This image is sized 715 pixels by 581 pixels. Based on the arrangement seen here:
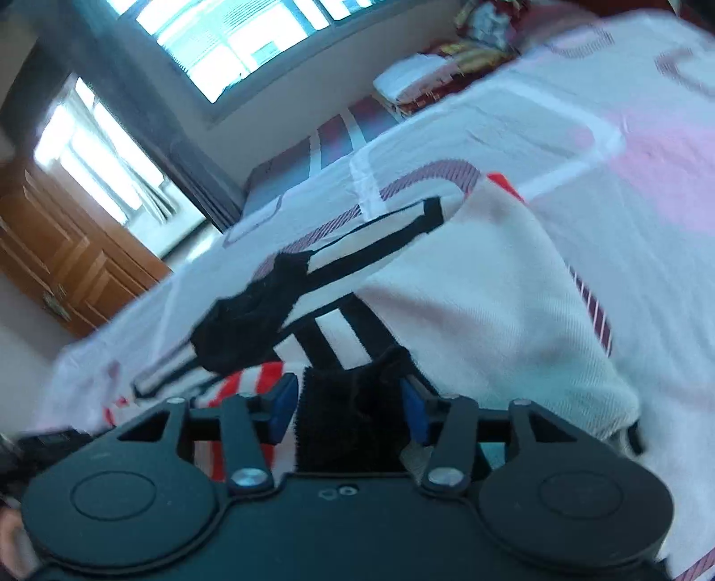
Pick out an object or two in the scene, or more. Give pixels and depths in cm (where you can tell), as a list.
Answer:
- wooden door (53, 250)
- sweater (469, 291): 18.2 cm
- black collar (250, 322): 29.7 cm

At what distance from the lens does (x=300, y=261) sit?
12.02 inches

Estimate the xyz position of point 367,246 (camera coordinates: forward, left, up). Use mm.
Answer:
(270, -11, 50)

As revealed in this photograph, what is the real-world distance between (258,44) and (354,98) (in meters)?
0.686

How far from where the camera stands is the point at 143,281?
2.028m

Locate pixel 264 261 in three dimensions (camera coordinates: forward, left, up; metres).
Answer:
(0.367, 0.102, 0.052)

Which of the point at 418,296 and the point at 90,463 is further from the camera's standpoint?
the point at 418,296

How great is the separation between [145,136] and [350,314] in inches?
73.06

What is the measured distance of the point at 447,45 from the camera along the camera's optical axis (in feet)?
3.722

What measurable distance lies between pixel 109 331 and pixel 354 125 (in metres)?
1.305

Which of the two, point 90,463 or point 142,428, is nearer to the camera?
point 90,463

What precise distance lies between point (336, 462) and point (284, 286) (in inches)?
7.63

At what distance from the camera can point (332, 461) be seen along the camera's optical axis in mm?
134

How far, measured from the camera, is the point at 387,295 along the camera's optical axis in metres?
0.216

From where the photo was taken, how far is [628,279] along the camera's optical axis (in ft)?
0.464

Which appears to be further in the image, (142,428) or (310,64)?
(310,64)

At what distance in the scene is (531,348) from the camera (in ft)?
0.477

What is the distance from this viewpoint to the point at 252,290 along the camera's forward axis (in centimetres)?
33.3
